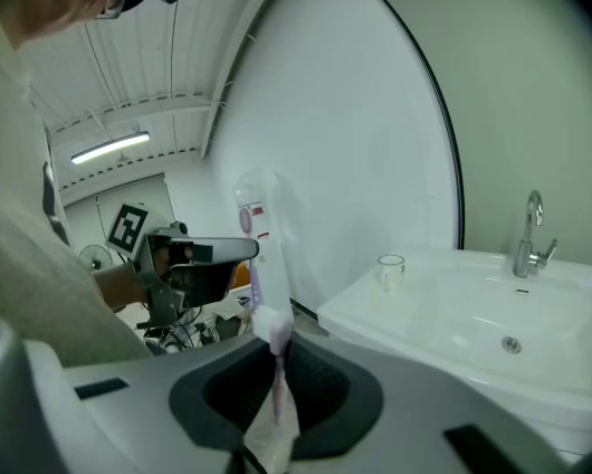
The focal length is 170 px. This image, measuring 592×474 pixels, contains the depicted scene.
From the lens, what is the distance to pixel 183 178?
3.126 metres

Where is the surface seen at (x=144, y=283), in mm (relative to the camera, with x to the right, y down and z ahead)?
(-175, 53, 147)

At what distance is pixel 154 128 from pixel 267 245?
2807 mm

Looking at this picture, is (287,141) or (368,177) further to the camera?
(287,141)

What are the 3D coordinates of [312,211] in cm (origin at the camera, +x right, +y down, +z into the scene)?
(11.0, -17.0, 113.8)

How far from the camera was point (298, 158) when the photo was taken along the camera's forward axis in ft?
3.609

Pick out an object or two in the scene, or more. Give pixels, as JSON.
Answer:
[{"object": "pale toothbrush", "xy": [277, 372]}]

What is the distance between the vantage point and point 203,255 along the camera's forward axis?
174mm

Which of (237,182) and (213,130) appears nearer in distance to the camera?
(237,182)

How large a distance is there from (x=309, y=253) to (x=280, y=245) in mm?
426

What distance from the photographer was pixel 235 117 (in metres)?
1.731

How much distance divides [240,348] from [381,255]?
84.8 centimetres

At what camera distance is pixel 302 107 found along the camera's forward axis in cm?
94.1

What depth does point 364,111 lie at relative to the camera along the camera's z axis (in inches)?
25.91

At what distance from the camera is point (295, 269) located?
1502 millimetres

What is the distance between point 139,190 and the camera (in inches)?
106.27

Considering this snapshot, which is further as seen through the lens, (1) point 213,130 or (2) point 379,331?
(1) point 213,130

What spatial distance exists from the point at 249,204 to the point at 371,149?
0.938 metres
